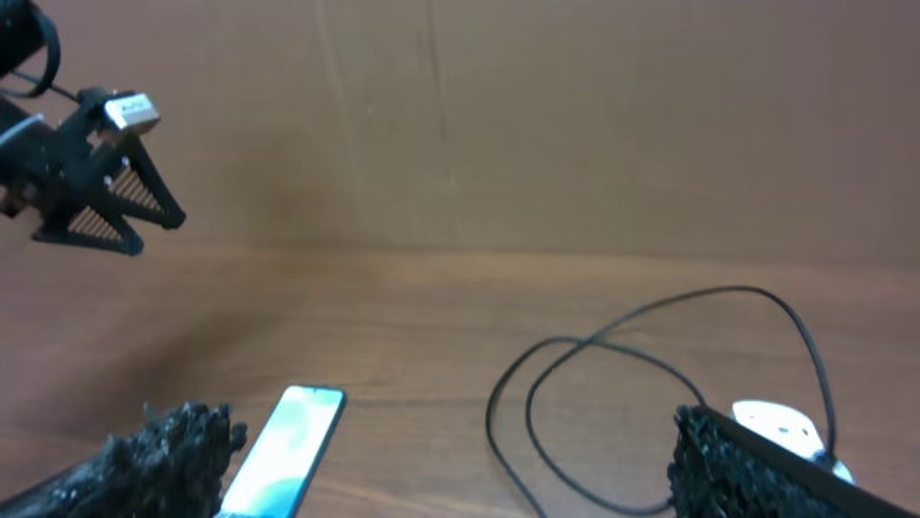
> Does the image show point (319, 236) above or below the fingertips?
Above.
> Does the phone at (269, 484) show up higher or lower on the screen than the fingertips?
Lower.
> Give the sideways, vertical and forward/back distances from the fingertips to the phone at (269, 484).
18.0cm to the left, 31.0cm down and 23.9cm forward.
